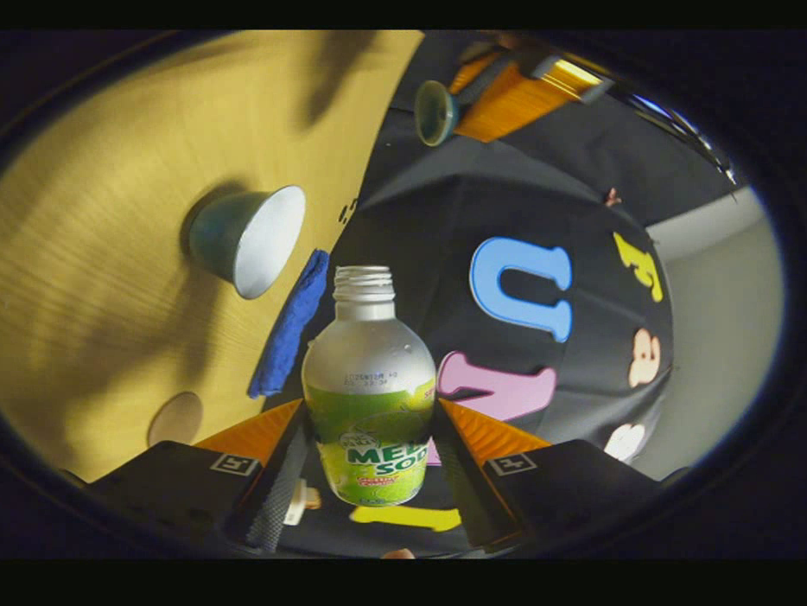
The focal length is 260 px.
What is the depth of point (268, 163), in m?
0.17
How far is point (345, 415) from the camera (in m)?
0.11
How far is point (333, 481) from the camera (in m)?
0.12
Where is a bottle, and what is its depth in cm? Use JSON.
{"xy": [367, 369], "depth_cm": 10.6}
